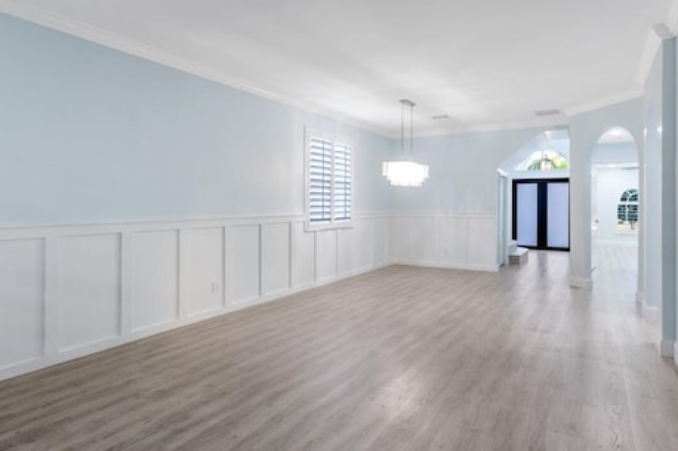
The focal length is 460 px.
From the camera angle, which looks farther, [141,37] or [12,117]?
[141,37]

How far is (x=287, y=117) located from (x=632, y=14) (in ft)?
13.5

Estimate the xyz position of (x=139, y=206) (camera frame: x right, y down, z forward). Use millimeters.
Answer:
(-1794, -160, 4422)

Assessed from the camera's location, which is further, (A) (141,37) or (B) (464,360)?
(A) (141,37)

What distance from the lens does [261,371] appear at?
3412mm

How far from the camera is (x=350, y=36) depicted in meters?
4.03

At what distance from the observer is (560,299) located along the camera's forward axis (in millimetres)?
5699

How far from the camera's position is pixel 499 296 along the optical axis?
5.98m

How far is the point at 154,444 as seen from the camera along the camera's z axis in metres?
2.38

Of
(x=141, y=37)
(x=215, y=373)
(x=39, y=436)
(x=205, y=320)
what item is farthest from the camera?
(x=205, y=320)

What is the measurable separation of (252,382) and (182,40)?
2992mm

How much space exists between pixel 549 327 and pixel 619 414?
1.99 meters

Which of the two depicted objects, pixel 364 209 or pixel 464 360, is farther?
pixel 364 209

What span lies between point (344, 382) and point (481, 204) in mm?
5922

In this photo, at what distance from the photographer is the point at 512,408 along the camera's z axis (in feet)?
8.52

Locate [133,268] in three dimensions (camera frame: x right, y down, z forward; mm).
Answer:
(-1827, 402, 4333)

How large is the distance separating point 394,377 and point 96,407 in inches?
74.3

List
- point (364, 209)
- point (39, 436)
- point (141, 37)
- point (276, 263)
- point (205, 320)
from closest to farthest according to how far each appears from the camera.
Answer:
point (39, 436), point (141, 37), point (205, 320), point (276, 263), point (364, 209)

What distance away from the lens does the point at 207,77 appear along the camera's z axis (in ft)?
16.8

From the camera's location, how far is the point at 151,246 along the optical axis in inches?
178

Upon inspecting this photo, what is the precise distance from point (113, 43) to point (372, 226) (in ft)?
17.0

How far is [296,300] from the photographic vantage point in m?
5.99

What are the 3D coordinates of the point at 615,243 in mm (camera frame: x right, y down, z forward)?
(8160, 519, 12752)
